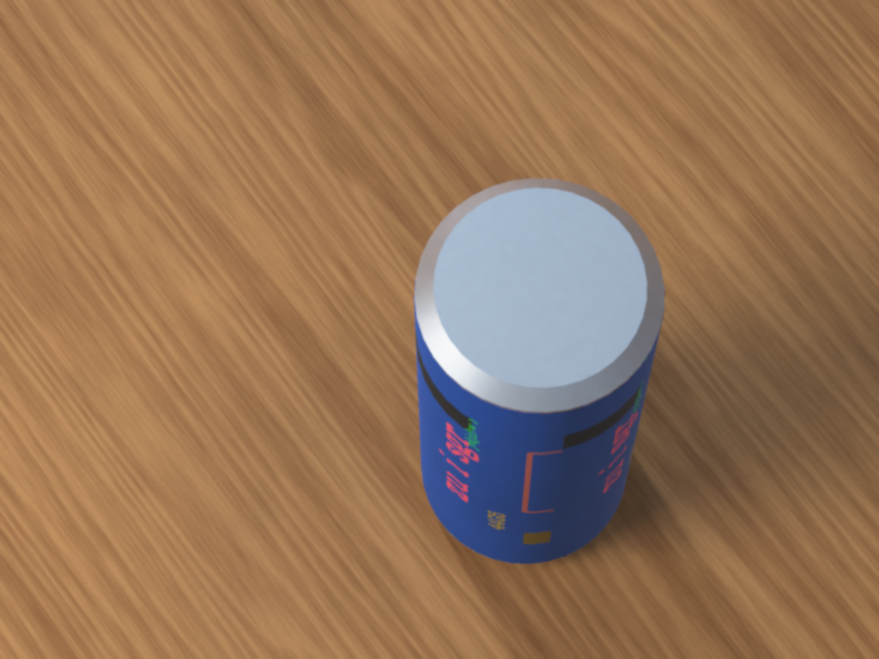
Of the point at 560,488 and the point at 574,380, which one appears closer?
the point at 574,380

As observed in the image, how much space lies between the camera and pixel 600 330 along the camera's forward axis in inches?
20.80

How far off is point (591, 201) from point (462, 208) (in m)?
0.03

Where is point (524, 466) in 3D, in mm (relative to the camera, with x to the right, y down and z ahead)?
(19, 31, 564)

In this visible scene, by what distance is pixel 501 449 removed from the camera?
1.820ft

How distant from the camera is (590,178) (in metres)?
0.69

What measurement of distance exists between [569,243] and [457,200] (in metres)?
0.15

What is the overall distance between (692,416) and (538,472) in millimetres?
105

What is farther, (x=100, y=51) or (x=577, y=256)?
(x=100, y=51)

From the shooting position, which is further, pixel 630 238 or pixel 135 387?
pixel 135 387

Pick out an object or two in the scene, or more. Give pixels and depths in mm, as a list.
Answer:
- can (533,365): 526 mm

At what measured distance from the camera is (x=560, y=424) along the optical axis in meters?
0.54

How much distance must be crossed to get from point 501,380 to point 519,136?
0.18 metres

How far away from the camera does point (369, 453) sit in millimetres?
660

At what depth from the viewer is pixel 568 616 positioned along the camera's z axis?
2.115 feet

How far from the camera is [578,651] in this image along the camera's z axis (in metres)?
0.64

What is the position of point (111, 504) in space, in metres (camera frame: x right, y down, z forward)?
(-0.085, 0.045, 0.655)

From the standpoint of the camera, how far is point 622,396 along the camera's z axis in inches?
21.16
